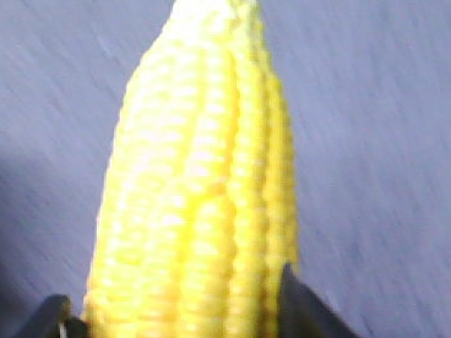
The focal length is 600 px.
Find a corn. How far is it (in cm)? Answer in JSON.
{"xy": [199, 232], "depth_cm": 11.3}
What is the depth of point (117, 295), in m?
0.108
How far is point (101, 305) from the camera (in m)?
0.108
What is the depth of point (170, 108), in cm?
12.6
